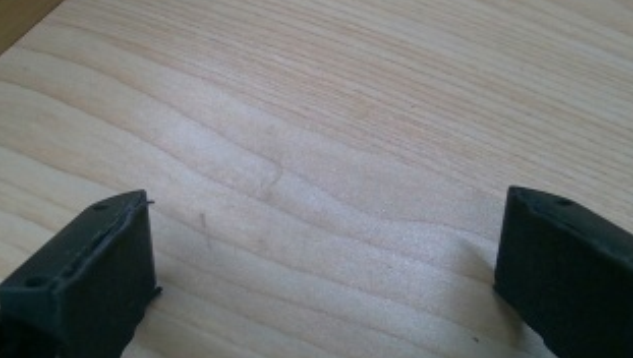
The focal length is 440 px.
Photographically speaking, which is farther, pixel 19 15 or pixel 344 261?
pixel 19 15

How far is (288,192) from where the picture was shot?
0.367 ft

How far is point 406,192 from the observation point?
4.49 inches

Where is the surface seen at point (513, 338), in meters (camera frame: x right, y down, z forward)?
(0.043, 0.035, 0.098)

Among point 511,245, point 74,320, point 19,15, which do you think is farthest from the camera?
point 19,15

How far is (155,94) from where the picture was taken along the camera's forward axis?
0.409 feet

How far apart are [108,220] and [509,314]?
0.086 metres

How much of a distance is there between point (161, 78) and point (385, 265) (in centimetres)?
8.3

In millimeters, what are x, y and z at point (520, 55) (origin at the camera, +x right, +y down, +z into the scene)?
(62, -38, 140)

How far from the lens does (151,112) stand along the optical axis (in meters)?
0.121

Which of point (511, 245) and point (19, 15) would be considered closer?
point (511, 245)

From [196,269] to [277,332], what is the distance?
24mm

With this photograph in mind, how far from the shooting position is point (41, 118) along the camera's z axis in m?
0.118

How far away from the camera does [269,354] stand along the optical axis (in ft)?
0.304

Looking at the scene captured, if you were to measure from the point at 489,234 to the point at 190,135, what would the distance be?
0.081 metres

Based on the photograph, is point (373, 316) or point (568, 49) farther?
point (568, 49)

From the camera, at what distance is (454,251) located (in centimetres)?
10.7

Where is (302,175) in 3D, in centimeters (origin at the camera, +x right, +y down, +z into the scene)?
(-0.4, -0.1, 11.5)

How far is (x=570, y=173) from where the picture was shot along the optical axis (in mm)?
120

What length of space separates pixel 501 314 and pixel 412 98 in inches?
2.45

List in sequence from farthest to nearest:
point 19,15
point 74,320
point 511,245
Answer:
point 19,15 > point 511,245 > point 74,320

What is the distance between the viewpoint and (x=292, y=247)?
0.105 m

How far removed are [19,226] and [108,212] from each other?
44 millimetres
